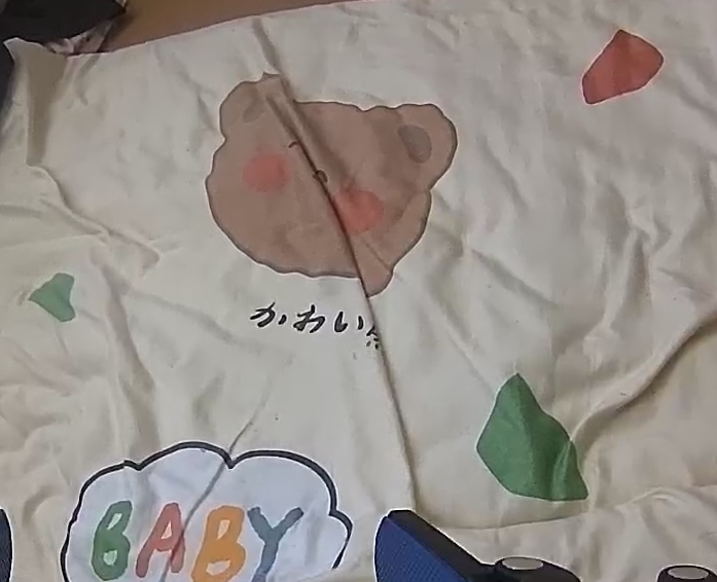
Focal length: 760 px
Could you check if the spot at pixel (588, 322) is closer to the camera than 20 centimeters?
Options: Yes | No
No
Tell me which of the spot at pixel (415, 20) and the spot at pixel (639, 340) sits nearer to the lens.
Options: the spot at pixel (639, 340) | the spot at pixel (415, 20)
the spot at pixel (639, 340)
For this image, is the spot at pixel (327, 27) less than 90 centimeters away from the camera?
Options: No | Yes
Yes
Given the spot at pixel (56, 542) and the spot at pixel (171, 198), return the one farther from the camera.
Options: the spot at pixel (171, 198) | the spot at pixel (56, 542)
the spot at pixel (171, 198)
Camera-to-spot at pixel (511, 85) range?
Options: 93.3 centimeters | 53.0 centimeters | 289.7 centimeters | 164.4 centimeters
53.0 centimeters
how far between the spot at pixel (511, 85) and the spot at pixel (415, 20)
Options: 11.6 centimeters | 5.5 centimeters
11.6 centimeters
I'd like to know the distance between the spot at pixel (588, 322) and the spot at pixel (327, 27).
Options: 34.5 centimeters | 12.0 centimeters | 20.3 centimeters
34.5 centimeters
